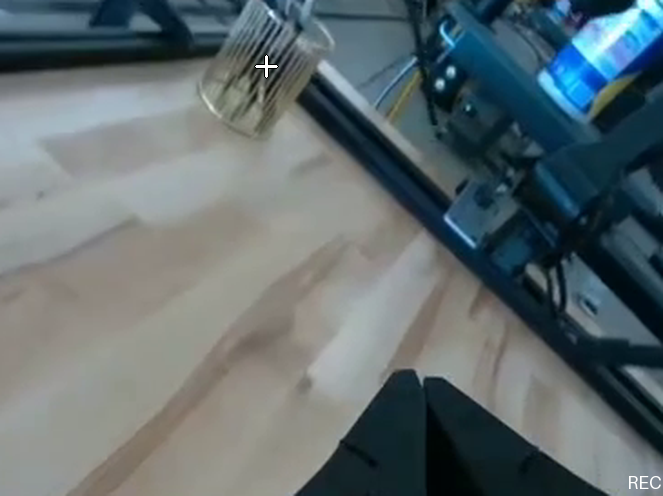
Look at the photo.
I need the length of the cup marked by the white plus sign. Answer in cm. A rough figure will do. 11 cm
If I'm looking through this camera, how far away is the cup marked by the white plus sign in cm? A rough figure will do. 50 cm
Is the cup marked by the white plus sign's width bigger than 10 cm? no
